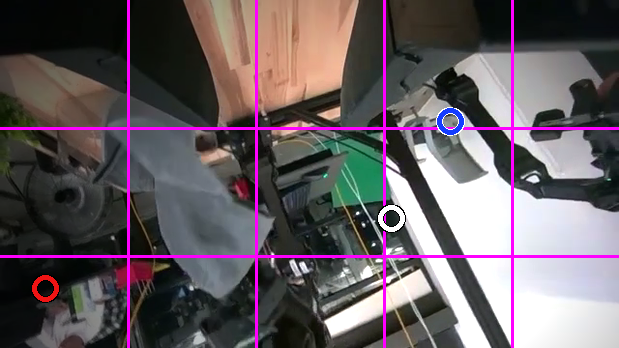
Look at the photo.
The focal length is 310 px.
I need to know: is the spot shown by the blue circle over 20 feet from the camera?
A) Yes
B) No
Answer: B)
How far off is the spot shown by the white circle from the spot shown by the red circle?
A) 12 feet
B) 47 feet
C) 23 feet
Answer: A)
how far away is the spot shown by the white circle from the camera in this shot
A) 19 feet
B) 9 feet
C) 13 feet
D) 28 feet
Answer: C)
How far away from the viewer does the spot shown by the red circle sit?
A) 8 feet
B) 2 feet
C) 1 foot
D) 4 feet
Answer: A)
